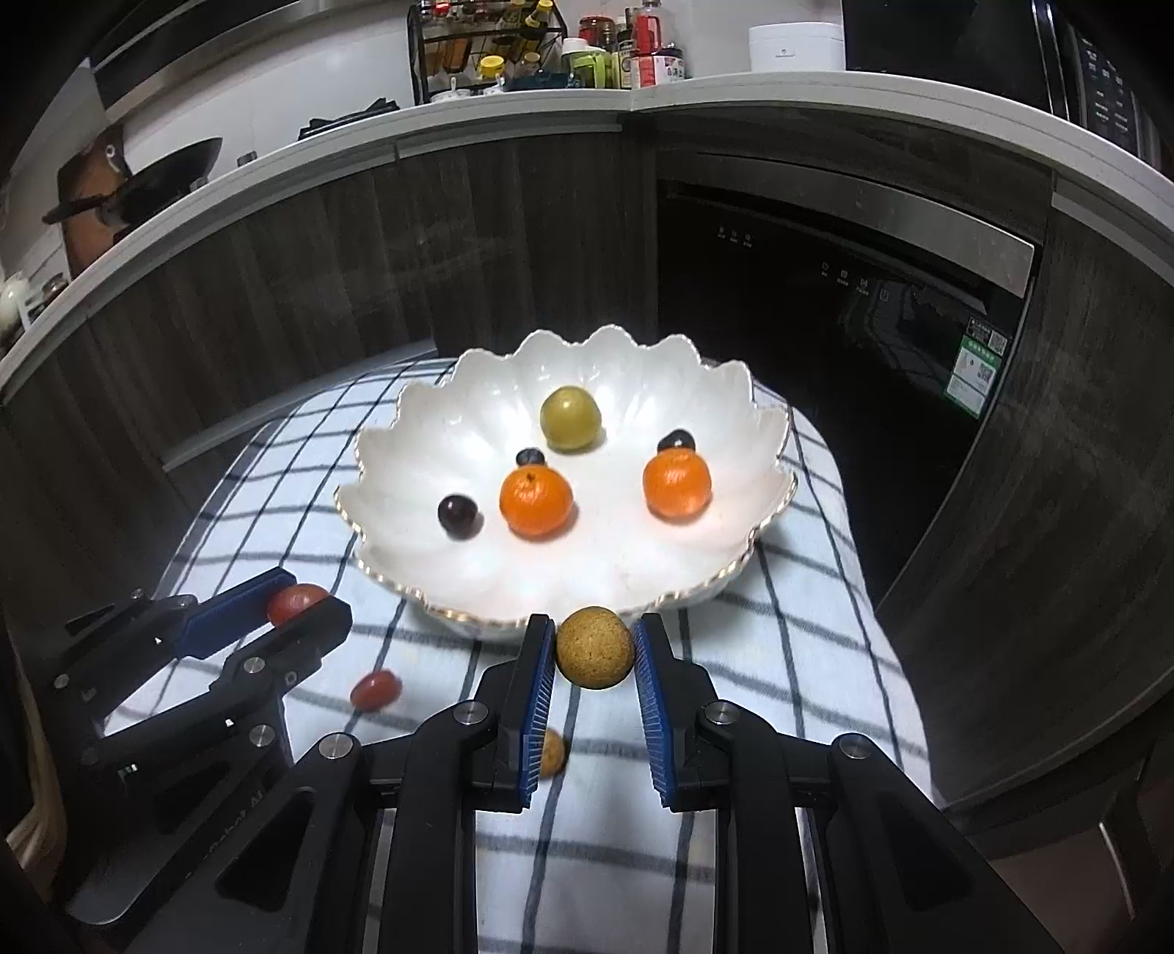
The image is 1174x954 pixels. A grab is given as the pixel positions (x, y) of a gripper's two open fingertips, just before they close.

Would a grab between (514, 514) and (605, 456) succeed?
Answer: No

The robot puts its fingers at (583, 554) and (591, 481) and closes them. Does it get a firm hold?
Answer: No

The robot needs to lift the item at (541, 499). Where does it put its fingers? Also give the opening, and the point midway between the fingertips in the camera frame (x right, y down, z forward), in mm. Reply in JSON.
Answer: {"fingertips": [[487, 513], [594, 513]], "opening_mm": 73, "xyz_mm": [-35, 5, 297]}

